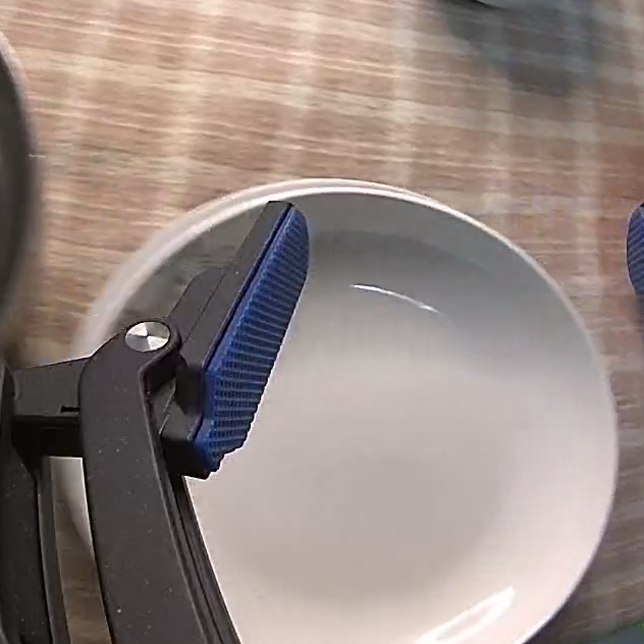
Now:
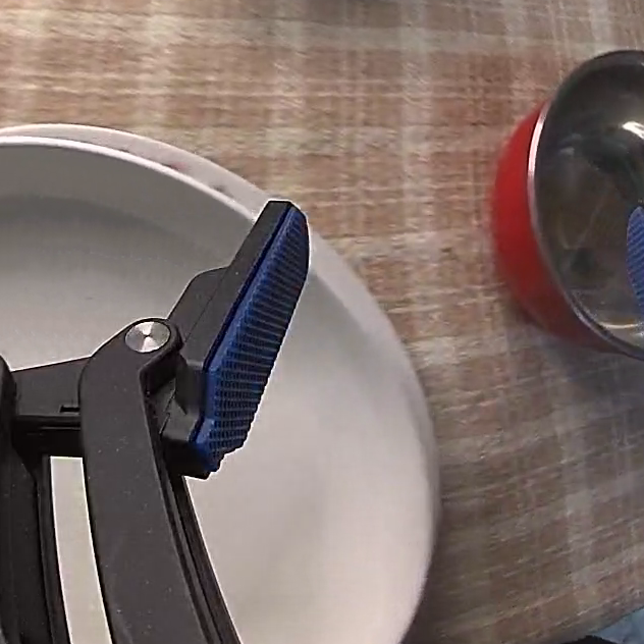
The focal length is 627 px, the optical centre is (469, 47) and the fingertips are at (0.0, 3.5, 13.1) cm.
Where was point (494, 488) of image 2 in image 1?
[627, 474]
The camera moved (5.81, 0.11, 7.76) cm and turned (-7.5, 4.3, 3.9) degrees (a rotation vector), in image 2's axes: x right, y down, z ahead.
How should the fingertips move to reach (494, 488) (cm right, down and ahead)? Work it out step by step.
Match in image 1: (627, 474)
Lens distortion: too large to triangulate
Estimated depth ≈ 18.8 cm
Right of the camera ≈ 0.9 cm
Down from the camera ≈ 16.2 cm
From the fingertips = (right, down, depth) − fingertips = (0.9, 16.2, 18.8) − (0.0, 3.5, 13.1) = (0.9, 12.7, 5.7) cm
Between the fingers? no
